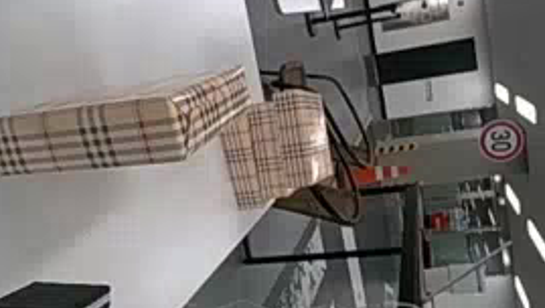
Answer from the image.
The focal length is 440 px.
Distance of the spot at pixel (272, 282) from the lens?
About 283.2 cm
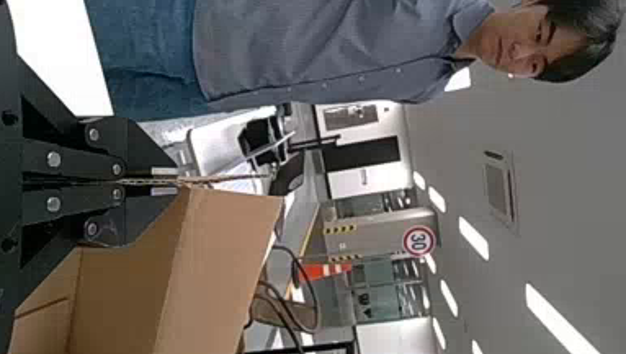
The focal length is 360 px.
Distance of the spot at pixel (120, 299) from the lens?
About 32.0 cm
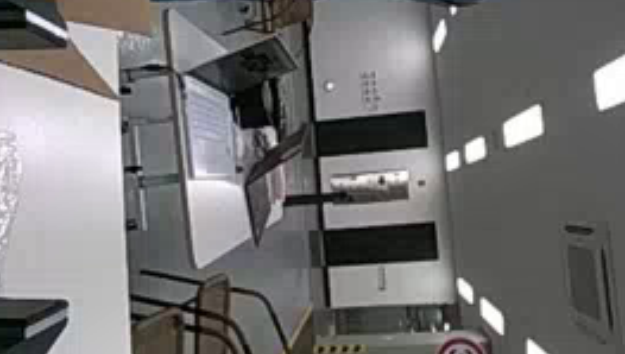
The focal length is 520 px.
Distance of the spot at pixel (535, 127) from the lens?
About 481.1 cm
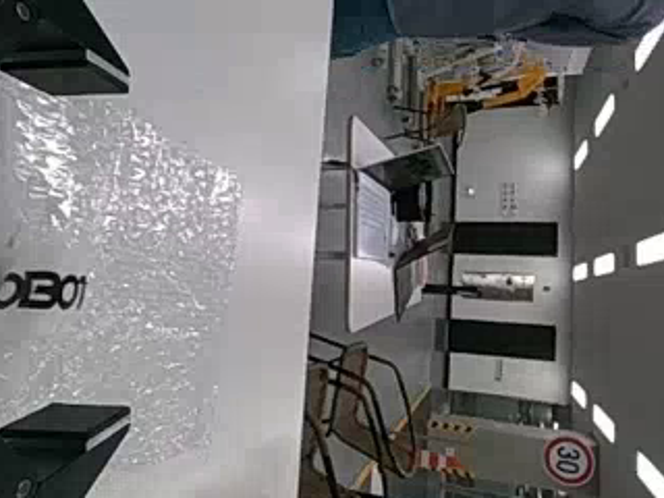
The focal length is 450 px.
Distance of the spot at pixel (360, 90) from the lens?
About 366.7 cm
